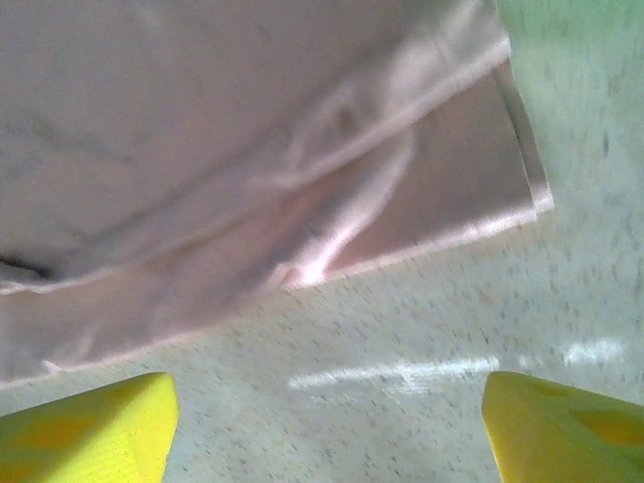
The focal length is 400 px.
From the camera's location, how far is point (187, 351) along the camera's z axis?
0.299 m

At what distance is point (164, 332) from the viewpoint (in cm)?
30.2

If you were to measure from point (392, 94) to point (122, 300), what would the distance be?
25.6 cm

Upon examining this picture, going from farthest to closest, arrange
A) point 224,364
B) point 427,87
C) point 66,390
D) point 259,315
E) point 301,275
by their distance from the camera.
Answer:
1. point 66,390
2. point 224,364
3. point 259,315
4. point 301,275
5. point 427,87

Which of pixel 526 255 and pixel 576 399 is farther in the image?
pixel 526 255

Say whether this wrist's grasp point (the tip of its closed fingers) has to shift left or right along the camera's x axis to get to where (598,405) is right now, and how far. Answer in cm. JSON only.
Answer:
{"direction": "right", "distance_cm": 4.9}

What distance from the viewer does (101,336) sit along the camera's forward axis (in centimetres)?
33.3

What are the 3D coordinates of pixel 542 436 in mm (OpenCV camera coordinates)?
(39, 34, 69)

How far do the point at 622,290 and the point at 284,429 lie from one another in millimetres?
223

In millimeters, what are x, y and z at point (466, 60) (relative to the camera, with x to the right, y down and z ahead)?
(67, -87, 183)

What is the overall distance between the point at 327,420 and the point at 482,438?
3.82 inches

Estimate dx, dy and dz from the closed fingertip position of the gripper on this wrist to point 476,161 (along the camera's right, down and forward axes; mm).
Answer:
(73, -76, 98)

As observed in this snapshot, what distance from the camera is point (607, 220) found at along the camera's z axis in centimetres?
17.7

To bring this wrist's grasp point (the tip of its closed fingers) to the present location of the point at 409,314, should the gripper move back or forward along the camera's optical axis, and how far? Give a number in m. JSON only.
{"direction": "forward", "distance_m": 0.131}

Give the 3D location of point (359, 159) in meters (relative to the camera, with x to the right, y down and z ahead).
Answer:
(0.020, -0.047, 0.214)

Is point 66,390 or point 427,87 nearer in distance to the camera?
point 427,87

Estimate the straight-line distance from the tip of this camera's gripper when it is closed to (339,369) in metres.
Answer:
0.163

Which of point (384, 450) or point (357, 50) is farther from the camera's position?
point (384, 450)

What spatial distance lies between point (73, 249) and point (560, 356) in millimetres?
353

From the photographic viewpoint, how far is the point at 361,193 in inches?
8.56

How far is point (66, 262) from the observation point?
330mm

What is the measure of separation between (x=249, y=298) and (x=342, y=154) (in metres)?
0.114

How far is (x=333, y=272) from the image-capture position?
235 mm

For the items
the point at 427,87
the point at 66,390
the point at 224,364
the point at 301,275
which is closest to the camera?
the point at 427,87

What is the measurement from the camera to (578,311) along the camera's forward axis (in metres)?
0.190

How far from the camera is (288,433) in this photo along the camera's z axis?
0.918 feet

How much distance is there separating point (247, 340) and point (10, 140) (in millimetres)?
259
